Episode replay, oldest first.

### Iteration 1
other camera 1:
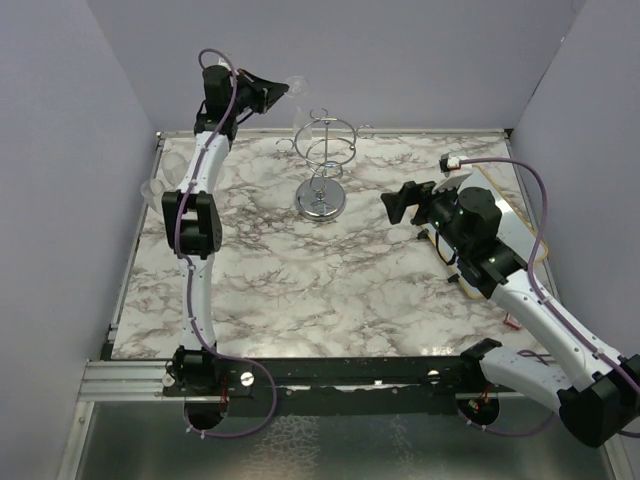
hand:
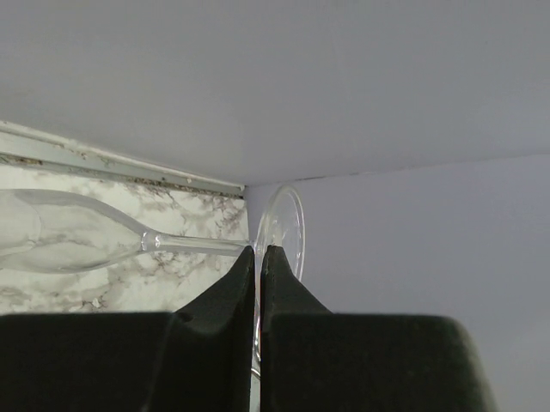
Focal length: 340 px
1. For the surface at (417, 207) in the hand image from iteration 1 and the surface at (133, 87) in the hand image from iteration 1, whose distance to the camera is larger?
the surface at (417, 207) in the hand image from iteration 1
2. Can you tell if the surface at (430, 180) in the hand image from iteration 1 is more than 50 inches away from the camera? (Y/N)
N

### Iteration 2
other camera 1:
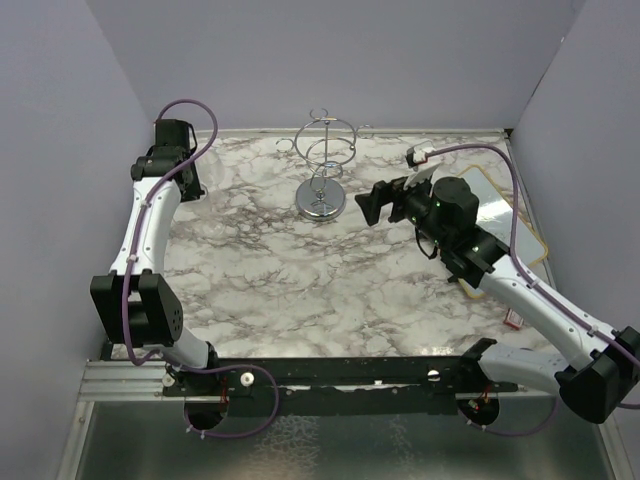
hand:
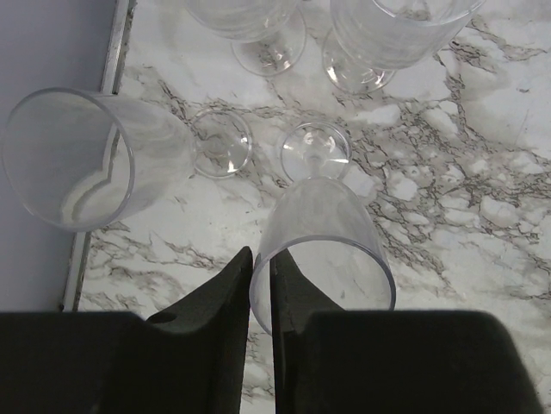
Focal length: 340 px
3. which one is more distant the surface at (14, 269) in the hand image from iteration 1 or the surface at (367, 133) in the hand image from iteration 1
the surface at (367, 133) in the hand image from iteration 1
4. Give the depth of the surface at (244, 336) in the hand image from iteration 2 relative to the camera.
5 inches
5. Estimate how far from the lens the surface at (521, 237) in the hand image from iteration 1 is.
30 inches
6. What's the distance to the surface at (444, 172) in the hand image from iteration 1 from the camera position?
32 inches
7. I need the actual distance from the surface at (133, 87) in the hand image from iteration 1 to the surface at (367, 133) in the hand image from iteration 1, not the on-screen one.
12 inches
